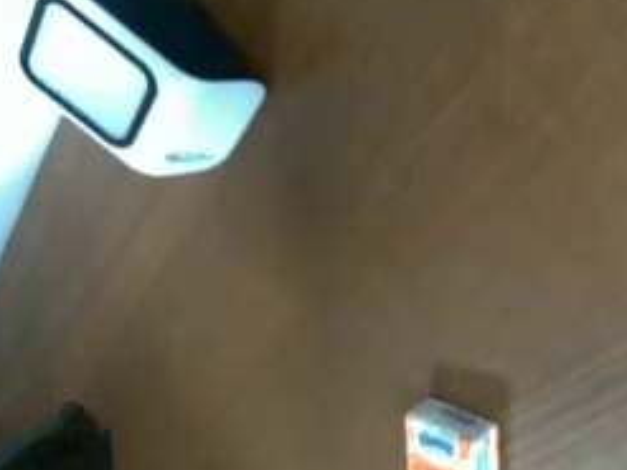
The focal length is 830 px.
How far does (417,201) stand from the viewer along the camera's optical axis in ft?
1.54

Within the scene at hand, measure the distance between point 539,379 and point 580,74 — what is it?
0.17 m

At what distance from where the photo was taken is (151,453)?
79.0cm

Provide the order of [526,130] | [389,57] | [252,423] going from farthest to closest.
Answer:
[252,423]
[389,57]
[526,130]

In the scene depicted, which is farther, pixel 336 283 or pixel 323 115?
pixel 336 283

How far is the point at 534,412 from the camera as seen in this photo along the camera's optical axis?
1.506ft

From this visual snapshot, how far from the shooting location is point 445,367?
19.56 inches

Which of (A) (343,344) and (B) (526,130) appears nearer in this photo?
(B) (526,130)

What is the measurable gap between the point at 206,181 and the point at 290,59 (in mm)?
132

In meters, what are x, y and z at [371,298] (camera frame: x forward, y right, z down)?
(0.523, 0.038, 0.039)

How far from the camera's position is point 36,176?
77.6 centimetres

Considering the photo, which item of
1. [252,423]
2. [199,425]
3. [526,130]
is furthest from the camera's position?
[199,425]

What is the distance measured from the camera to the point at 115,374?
0.79 metres

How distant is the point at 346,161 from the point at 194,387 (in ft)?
0.93

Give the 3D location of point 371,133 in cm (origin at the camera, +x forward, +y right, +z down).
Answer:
(47.8, 3.4, -5.9)

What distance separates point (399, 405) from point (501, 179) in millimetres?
184

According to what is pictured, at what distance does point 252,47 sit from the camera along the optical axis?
527mm

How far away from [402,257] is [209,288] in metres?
0.20

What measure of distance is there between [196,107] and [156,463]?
1.317ft

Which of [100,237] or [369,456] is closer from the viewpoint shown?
[369,456]

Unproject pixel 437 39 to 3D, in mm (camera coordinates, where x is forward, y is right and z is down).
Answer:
(423, 65, -102)

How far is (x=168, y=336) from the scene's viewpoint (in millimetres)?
705

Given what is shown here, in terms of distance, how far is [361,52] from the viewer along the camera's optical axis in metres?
0.46
